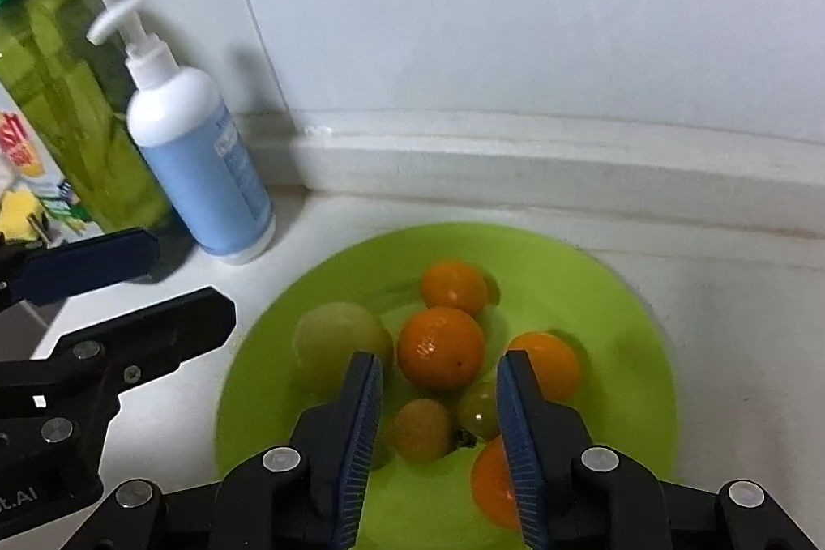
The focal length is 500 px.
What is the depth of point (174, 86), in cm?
24.1
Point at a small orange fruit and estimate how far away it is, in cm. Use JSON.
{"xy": [442, 344], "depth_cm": 21.7}
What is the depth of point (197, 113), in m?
0.247
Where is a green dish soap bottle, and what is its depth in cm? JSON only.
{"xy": [50, 95], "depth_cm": 21.5}
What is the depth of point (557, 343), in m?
0.214
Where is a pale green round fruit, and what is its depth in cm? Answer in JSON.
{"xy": [330, 333], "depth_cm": 22.2}
